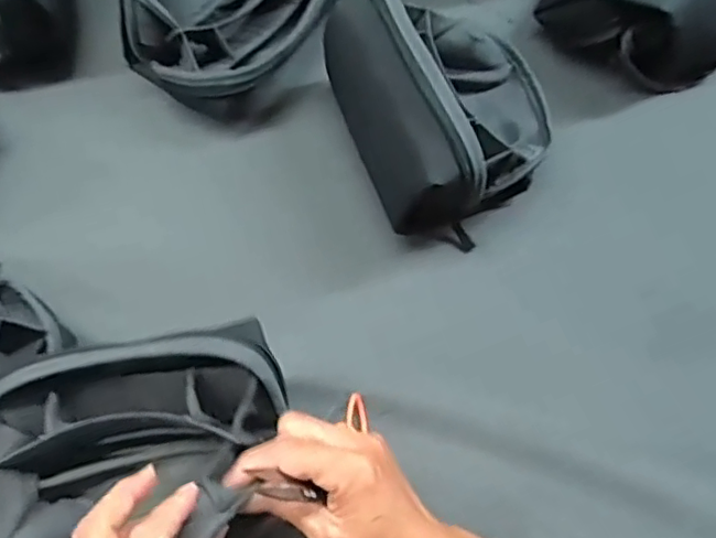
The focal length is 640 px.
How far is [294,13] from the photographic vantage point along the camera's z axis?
0.510 meters

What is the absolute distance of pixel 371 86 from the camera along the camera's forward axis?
455 mm

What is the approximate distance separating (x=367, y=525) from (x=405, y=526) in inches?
0.84

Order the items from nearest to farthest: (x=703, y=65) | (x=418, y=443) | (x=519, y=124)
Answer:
(x=418, y=443) → (x=519, y=124) → (x=703, y=65)

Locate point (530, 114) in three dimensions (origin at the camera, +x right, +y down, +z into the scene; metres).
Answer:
(0.138, -0.126, 0.524)

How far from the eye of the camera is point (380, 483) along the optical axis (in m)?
0.331

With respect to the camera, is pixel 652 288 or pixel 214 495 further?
pixel 652 288

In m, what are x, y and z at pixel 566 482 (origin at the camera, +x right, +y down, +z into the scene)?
(0.149, 0.153, 0.485)

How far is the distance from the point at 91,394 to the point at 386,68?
0.925 ft

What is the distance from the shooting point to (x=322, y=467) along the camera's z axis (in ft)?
1.082

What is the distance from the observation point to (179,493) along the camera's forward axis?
325 mm

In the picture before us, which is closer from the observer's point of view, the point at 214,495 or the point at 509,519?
the point at 214,495

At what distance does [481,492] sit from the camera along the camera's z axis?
1.498ft

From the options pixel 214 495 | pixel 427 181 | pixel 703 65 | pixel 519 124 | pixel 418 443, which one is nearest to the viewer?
pixel 214 495

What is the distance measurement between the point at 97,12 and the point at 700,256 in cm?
55.8

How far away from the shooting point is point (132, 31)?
0.476 meters

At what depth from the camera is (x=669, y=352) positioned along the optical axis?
589 mm

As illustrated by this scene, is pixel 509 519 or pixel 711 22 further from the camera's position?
pixel 711 22

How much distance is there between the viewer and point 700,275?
1.802 feet

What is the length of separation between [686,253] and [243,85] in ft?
1.259

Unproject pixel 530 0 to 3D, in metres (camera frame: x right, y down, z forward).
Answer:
(0.159, -0.251, 0.600)

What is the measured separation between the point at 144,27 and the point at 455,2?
309mm

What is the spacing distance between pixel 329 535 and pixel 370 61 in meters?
0.305
